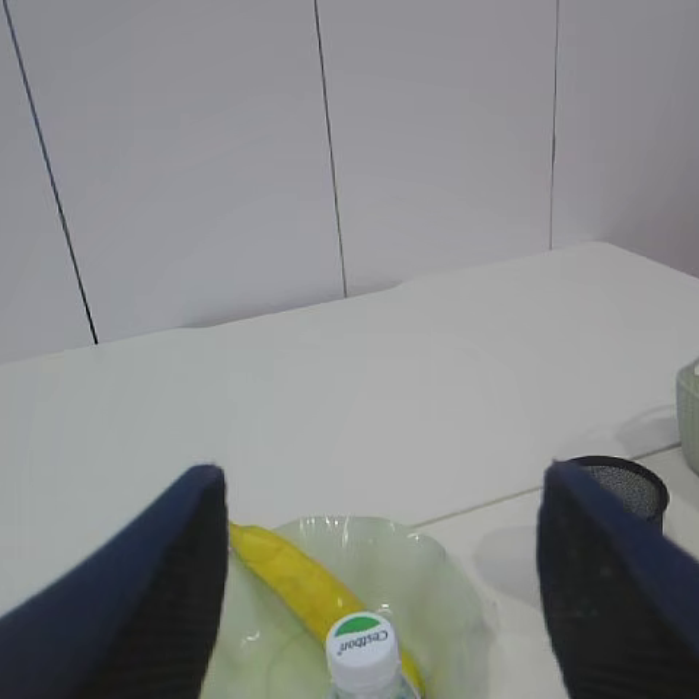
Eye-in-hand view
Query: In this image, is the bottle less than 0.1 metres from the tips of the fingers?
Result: no
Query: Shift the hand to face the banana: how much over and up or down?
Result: left by 0.047 metres, down by 0.302 metres
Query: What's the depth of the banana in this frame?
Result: 0.533 metres
